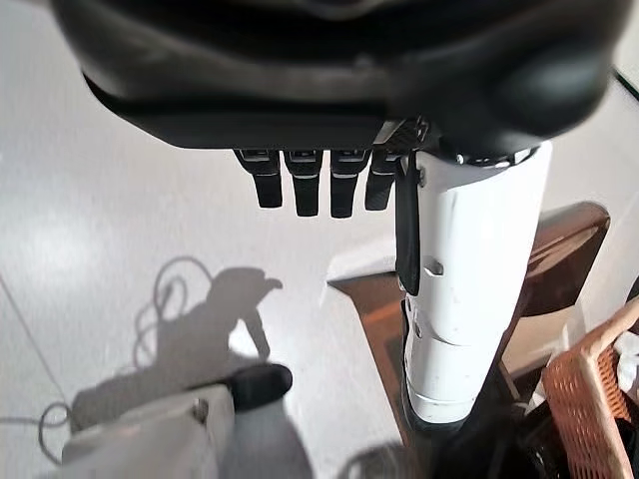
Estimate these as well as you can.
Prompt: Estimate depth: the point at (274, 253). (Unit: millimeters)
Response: 629

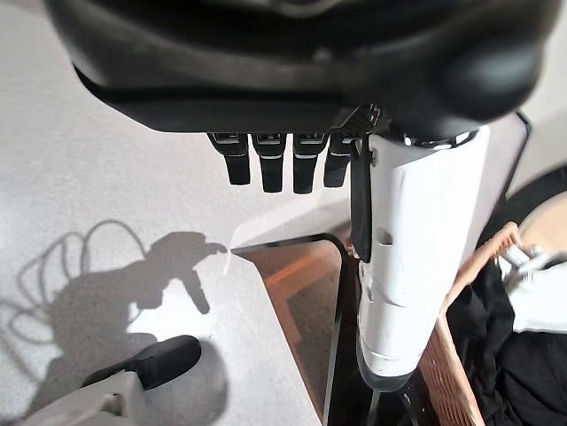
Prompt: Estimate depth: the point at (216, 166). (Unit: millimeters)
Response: 652

